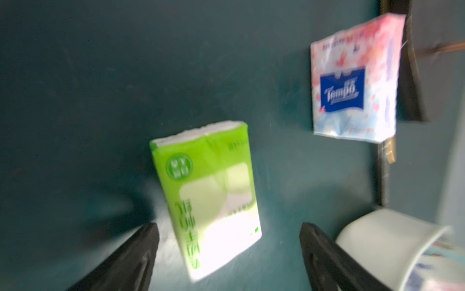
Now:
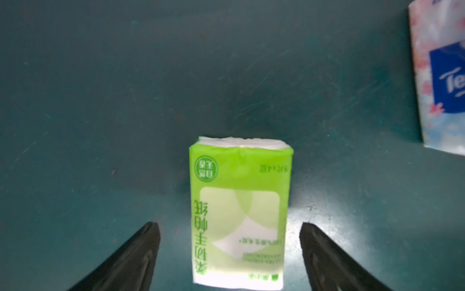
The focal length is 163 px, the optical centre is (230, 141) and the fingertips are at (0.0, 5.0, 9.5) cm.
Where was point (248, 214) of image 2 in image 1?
[228, 190]
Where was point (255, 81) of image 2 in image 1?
[222, 73]
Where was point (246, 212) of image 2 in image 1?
[226, 189]
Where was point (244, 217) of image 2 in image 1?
[225, 195]
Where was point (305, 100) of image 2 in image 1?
[257, 95]
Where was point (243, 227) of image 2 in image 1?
[226, 203]
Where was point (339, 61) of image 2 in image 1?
[277, 70]
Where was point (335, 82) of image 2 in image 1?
[275, 85]
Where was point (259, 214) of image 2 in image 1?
[235, 186]
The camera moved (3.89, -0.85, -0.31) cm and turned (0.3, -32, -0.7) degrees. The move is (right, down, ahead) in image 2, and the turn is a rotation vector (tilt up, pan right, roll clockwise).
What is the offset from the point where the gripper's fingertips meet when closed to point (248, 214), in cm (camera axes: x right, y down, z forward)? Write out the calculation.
In image 1: (228, 190)
Lens distortion: small
Corrected for the turn = (228, 190) rotated by (-0.3, 32, 0.7) degrees = (328, 200)
Disparity in x = 328 - 248 = 80 px
Pixels from centre = 328 - 230 = 98 px
Depth = (focal length × move right - pixels from centre × move ahead) / disparity = (163 × 3.89 - 98 × (-0.31)) / 80 = (634.07 - (-30.38)) / 80 = 664.45 / 80 = 8.3 cm
Right of the camera ≈ 0.9 cm
Down from the camera ≈ 3.4 cm
Offset = (right, down, depth) - fingertips = (0.9, 3.4, 8.3) - (0.0, 5.0, 9.5) = (0.9, -1.6, -1.2) cm
Would closing now pinch that exact spot? no
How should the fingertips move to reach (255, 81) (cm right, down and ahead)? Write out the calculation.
In image 1: (222, 73)
Lens distortion: small
Corrected for the turn = (222, 73) rotated by (-0.3, 32, 0.7) degrees = (322, 65)
Disparity in x = 322 - 255 = 67 px
Pixels from centre = 322 - 230 = 92 px
Depth = (focal length × move right - pixels from centre × move ahead) / disparity = (163 × 3.89 - 92 × (-0.31)) / 67 = (634.07 - (-28.52)) / 67 = 662.59 / 67 = 9.9 cm
Right of the camera ≈ 1.5 cm
Down from the camera ≈ -3.4 cm
Offset = (right, down, depth) - fingertips = (1.5, -3.4, 9.9) - (0.0, 5.0, 9.5) = (1.5, -8.4, 0.4) cm
Would closing now pinch that exact spot? no
